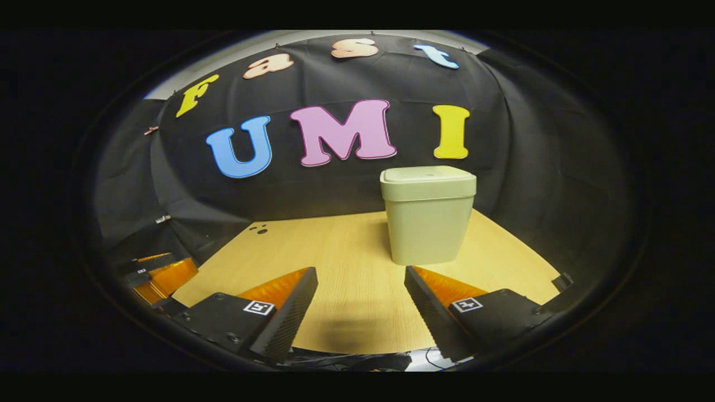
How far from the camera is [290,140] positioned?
1.840 feet

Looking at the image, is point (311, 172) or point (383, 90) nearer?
point (383, 90)

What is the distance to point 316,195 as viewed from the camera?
731 mm

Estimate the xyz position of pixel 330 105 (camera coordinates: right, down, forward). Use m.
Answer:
(-0.099, -0.455, 0.482)

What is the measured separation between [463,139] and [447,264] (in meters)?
0.594

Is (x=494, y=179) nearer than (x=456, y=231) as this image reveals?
No

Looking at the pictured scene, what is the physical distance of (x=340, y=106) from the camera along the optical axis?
1.598 ft

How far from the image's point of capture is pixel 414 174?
0.360m

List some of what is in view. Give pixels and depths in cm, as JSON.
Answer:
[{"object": "wooden desktop", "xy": [335, 252], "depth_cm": 55.5}]

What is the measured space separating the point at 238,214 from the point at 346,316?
812 mm

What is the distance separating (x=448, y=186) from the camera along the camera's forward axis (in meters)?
0.312

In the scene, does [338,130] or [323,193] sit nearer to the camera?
[338,130]

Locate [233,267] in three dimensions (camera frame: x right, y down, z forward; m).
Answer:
(-0.473, 0.227, 0.468)

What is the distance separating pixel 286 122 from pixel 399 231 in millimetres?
595

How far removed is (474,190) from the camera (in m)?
0.303

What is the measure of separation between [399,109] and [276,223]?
82.7 centimetres

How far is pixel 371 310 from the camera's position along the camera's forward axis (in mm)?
314

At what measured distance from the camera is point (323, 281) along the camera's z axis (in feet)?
1.388
